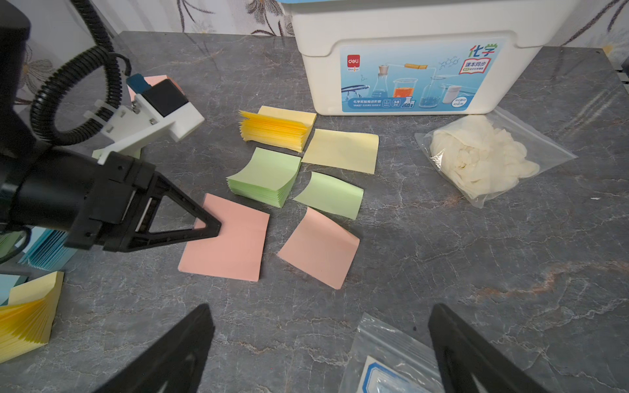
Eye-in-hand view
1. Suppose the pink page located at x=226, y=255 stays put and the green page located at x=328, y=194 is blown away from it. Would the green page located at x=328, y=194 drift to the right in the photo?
yes
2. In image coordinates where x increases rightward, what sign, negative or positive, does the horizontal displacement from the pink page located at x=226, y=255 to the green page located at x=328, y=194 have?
positive
